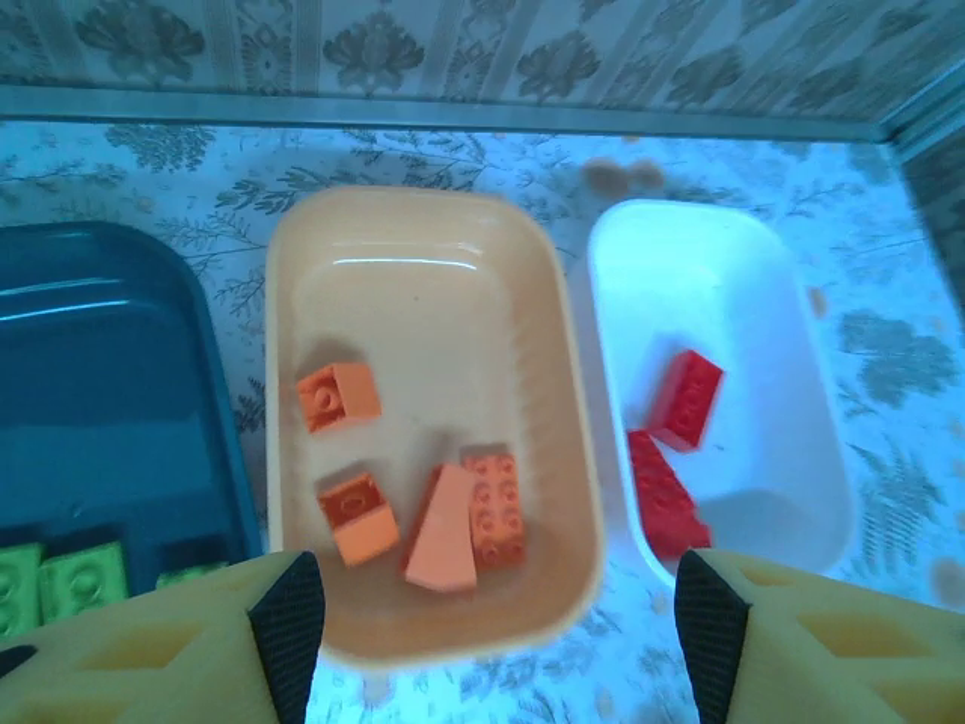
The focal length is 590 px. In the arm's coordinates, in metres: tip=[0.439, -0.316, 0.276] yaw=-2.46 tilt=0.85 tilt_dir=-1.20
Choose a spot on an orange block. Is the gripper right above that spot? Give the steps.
Orange block: pixel (359, 516)
Spot straight below the gripper: (348, 575)
Offset right in the picture ≈ 0.001 m
Offset up in the picture ≈ 0.029 m
Picture right, in the arm's axes = (cos(yaw), sin(yaw)) = (cos(-2.46), sin(-2.46)) = (-0.777, -0.630)
Picture up, in the arm's axes = (-sin(yaw), cos(yaw)) = (0.630, -0.777)
Move = offset right × picture right + offset up × picture up = 0.001 × (-0.777, -0.630) + 0.029 × (0.630, -0.777) = (0.017, -0.023) m
Goal = tip + move = (0.439, -0.316) + (0.017, -0.023) = (0.456, -0.339) m
Length of the move = √(0.017² + (-0.023)²) = 0.029 m
Lined up (within 0.02 m)? 0.029 ≥ 0.02, so no
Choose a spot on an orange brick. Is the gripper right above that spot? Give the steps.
Orange brick: pixel (493, 509)
Spot straight below the gripper: (348, 575)
Offset right in the picture ≈ 0.080 m
Offset up in the picture ≈ 0.035 m
Picture right, in the arm's axes = (cos(yaw), sin(yaw)) = (cos(-2.46), sin(-2.46)) = (-0.777, -0.630)
Picture up, in the arm's axes = (-sin(yaw), cos(yaw)) = (0.630, -0.777)
Move = offset right × picture right + offset up × picture up = 0.080 × (-0.777, -0.630) + 0.035 × (0.630, -0.777) = (-0.040, -0.078) m
Goal = tip + move = (0.439, -0.316) + (-0.040, -0.078) = (0.399, -0.394) m
Length of the move = √((-0.040)² + (-0.078)²) = 0.088 m
Lined up (within 0.02 m)? 0.088 ≥ 0.02, so no
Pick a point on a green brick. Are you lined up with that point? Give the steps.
Green brick: pixel (79, 581)
Spot straight below the gripper: (348, 575)
Offset right in the picture ≈ -0.125 m
Offset up in the picture ≈ -0.002 m
Picture right, in the arm's axes = (cos(yaw), sin(yaw)) = (cos(-2.46), sin(-2.46)) = (-0.777, -0.630)
Picture up, in the arm's axes = (-sin(yaw), cos(yaw)) = (0.630, -0.777)
Move = offset right × picture right + offset up × picture up = -0.125 × (-0.777, -0.630) + (-0.002) × (0.630, -0.777) = (0.096, 0.080) m
Goal = tip + move = (0.439, -0.316) + (0.096, 0.080) = (0.535, -0.236) m
Length of the move = √(0.096² + 0.080²) = 0.125 m
Lined up (within 0.02 m)? 0.125 ≥ 0.02, so no
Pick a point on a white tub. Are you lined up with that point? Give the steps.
White tub: pixel (671, 278)
Spot straight below the gripper: (348, 575)
Offset right in the picture ≈ 0.225 m
Offset up in the picture ≈ 0.208 m
Picture right, in the arm's axes = (cos(yaw), sin(yaw)) = (cos(-2.46), sin(-2.46)) = (-0.777, -0.630)
Picture up, in the arm's axes = (-sin(yaw), cos(yaw)) = (0.630, -0.777)
Move = offset right × picture right + offset up × picture up = 0.225 × (-0.777, -0.630) + 0.208 × (0.630, -0.777) = (-0.044, -0.303) m
Goal = tip + move = (0.439, -0.316) + (-0.044, -0.303) = (0.395, -0.619) m
Length of the move = √((-0.044)² + (-0.303)²) = 0.306 m
Lined up (within 0.02 m)? 0.306 ≥ 0.02, so no
